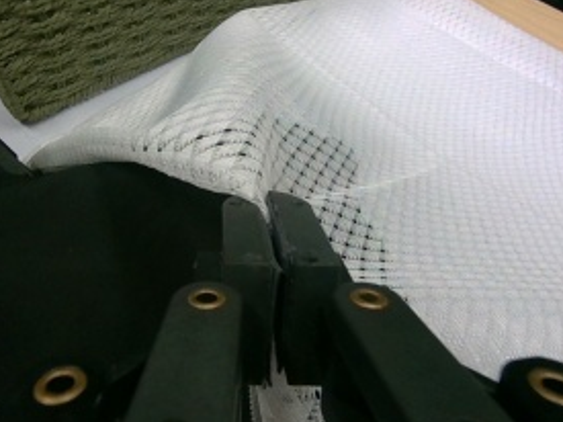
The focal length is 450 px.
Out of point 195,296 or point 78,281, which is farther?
point 78,281

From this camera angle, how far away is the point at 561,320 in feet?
0.770

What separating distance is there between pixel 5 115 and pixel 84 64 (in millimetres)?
64

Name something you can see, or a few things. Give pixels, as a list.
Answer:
- mesh bag (424, 142)

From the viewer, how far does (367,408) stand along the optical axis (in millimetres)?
67

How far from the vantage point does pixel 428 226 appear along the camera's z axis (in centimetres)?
25.8

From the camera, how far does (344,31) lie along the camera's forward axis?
356mm

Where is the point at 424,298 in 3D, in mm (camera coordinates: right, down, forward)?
(70, 43, 232)

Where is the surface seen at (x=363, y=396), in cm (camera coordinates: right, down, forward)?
(1.1, 2.6, 6.3)

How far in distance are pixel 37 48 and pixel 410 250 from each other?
239mm

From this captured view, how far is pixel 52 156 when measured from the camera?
0.623 feet

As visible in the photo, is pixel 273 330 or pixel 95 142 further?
pixel 95 142

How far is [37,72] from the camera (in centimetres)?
24.9

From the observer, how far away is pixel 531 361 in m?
0.067

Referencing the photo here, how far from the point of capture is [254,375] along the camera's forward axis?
0.083 meters

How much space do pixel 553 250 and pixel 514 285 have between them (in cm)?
3.6

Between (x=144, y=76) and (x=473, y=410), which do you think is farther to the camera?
(x=144, y=76)
